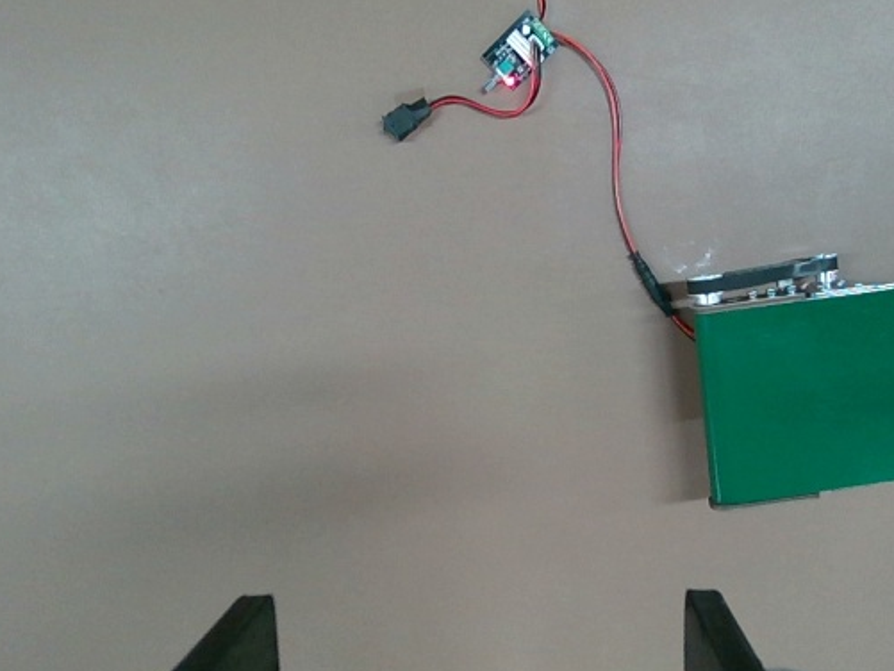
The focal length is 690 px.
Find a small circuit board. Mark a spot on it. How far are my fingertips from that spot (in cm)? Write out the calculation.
Where the fingertips would meet: pixel (485, 608), depth ≈ 16.4 cm
Small circuit board: pixel (529, 40), depth ≈ 51.9 cm
Forward = object depth − fingertip depth = 51.9 − 16.4 = 35.5 cm
Right of the fingertips ≈ 1.1 cm
Down from the fingertips ≈ -29.4 cm
Distance = √(forward² + right² + down²) = √(35.5² + 1.1² + (-29.4)²) = 46.1 cm
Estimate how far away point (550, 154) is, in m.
0.546
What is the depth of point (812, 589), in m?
0.614
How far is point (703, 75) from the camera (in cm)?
53.7
